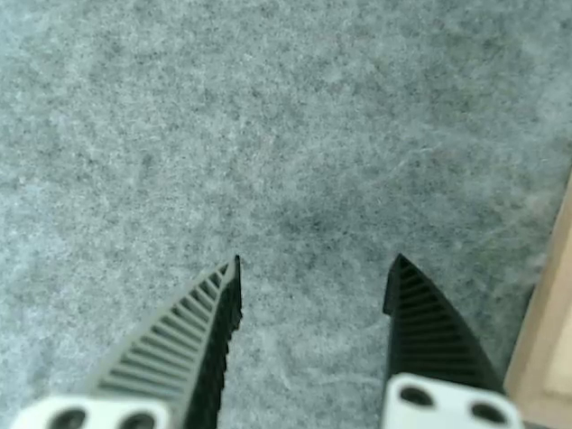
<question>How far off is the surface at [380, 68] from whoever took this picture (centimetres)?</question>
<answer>16.0 centimetres</answer>
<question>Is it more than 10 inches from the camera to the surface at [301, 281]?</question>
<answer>no</answer>
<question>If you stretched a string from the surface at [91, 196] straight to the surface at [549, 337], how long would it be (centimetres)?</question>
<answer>19.0 centimetres</answer>
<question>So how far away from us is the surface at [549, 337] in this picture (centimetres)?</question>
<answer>16.3 centimetres</answer>
